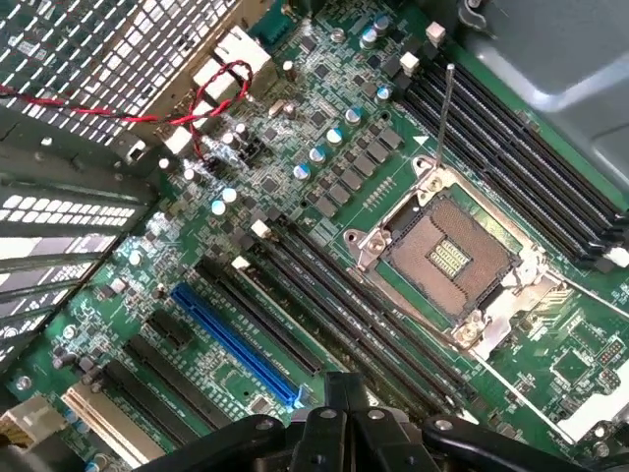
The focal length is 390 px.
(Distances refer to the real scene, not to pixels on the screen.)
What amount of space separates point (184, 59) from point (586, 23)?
0.171 metres

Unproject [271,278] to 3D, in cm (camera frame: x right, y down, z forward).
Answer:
(-2.4, 2.2, 21.9)

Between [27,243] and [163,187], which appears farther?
[163,187]

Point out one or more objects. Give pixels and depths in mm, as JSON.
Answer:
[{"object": "empty processor socket", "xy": [448, 252], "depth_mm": 215}]

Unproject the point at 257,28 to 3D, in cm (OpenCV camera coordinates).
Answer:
(-3.0, -11.4, 20.5)

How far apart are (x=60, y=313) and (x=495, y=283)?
250 millimetres

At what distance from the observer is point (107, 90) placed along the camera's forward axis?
157 millimetres

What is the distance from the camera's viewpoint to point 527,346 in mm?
214

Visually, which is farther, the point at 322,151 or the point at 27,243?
the point at 322,151

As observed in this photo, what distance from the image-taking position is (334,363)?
21.8cm

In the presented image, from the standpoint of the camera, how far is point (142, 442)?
8.49 inches

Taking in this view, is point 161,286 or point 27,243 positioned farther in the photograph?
point 161,286

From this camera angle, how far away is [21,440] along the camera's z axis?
199 millimetres

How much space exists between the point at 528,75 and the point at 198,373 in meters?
0.243

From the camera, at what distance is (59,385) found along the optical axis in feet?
0.739

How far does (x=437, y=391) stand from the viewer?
214 mm

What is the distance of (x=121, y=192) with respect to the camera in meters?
0.189
